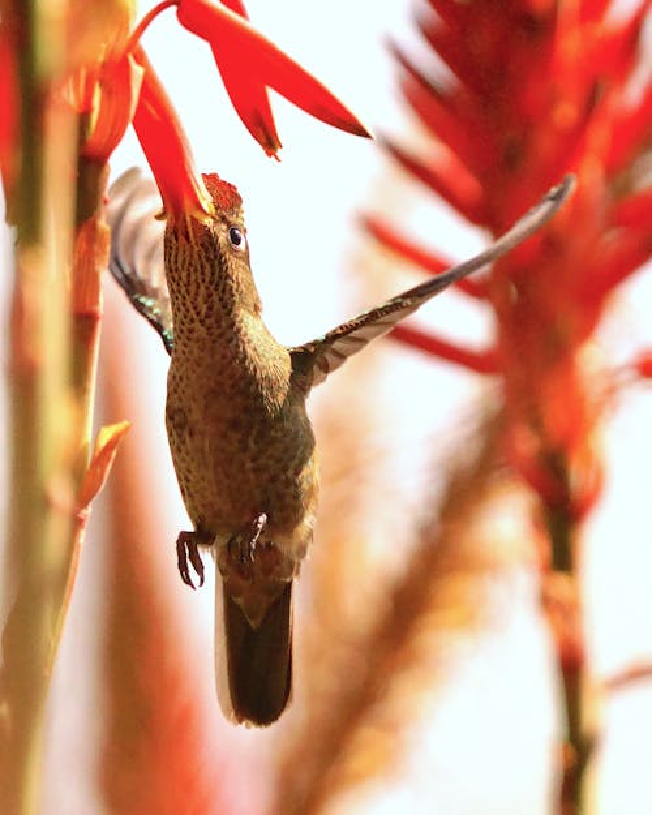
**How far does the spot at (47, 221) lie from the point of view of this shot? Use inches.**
It's about 8.5 inches away.

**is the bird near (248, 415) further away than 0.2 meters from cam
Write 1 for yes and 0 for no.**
1

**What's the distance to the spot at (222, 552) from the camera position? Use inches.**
It's about 13.6 inches away.

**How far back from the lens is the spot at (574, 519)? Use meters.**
Close to 0.348 meters.

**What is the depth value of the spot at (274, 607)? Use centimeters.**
Estimated at 36.7 centimeters.

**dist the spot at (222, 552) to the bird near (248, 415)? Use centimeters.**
I get 2.2 centimeters.

